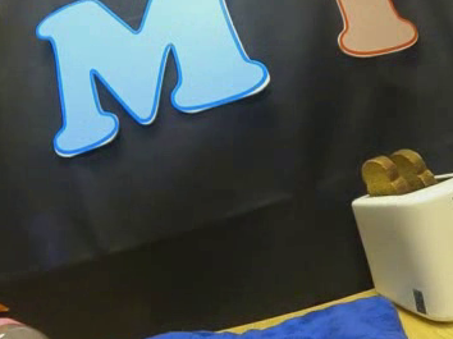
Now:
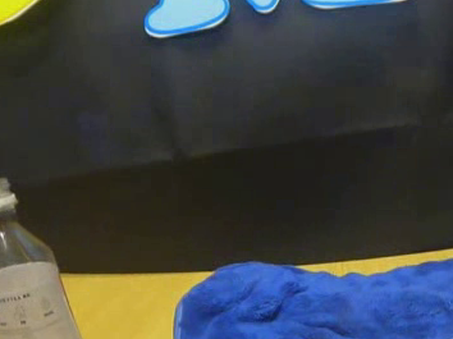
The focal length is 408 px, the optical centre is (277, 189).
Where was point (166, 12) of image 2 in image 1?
[70, 133]
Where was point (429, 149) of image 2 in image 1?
[306, 214]
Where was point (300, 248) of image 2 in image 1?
[218, 315]
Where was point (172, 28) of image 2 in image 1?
[76, 148]
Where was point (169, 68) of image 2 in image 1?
[80, 181]
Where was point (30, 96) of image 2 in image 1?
out of view
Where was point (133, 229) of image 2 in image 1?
[78, 318]
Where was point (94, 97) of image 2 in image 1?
[25, 211]
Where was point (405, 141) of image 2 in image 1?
[283, 212]
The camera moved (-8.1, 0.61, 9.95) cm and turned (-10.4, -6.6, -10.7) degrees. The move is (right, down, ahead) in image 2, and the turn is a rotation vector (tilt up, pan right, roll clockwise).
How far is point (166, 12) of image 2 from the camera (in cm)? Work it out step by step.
Same point in image 1: (70, 133)
Lens distortion: too large to triangulate
Depth by eye ≈ 49.2 cm
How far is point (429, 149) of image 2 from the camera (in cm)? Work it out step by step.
Same point in image 1: (306, 214)
Lens distortion: too large to triangulate
Depth by eye ≈ 49.5 cm
